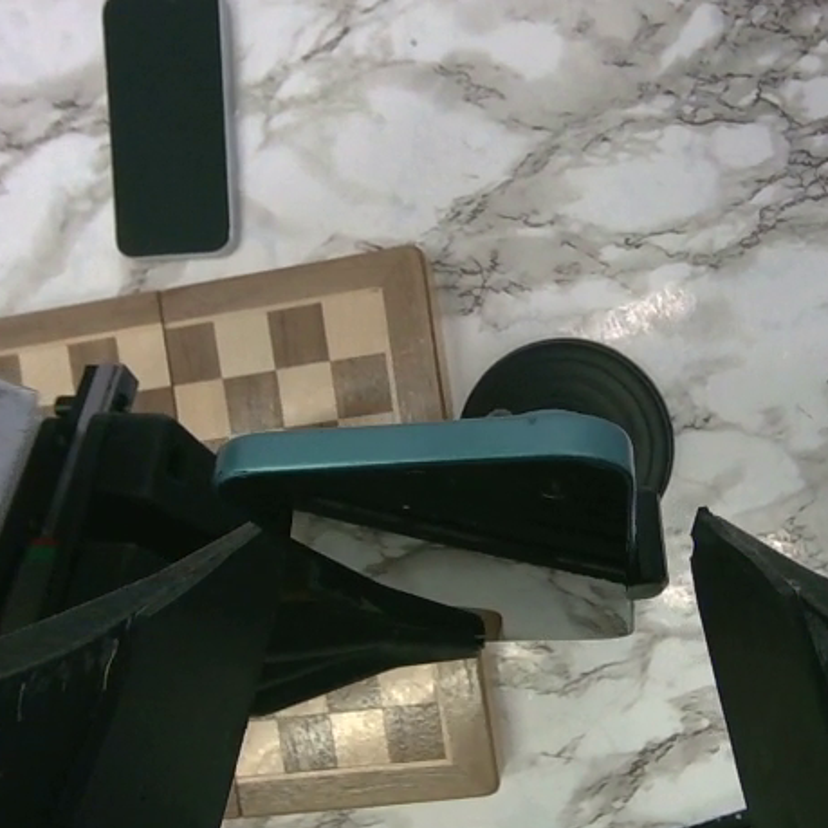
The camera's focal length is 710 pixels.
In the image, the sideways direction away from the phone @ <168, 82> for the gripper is right.
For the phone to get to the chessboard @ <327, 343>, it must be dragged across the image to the right.
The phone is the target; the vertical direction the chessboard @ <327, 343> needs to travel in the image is up.
